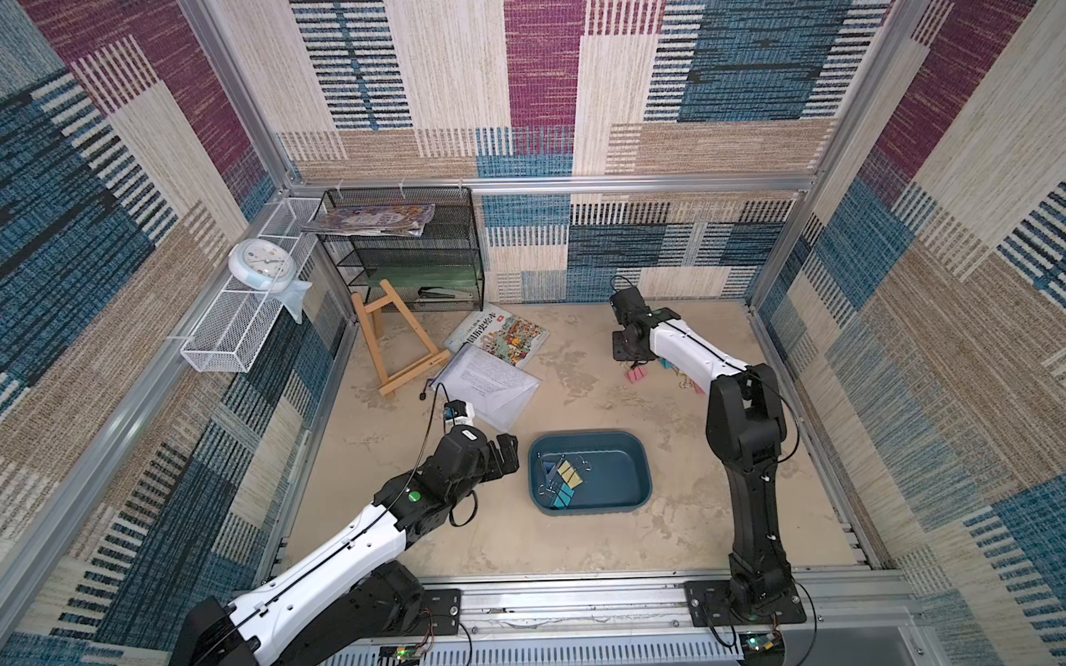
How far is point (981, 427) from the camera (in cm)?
63.0
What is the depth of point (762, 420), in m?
0.596
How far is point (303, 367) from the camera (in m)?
1.017
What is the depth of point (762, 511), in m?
0.620
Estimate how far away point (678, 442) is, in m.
0.962
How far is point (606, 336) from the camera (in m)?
1.150
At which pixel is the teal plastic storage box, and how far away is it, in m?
(624, 486), 0.893 m
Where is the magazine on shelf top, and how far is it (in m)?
(400, 220), 0.883 m
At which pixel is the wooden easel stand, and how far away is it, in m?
(437, 357), 1.050 m
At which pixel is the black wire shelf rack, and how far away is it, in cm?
(437, 270), 111.2 cm
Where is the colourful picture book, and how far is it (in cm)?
(514, 338), 113.9 cm
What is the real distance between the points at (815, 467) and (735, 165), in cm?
69.7
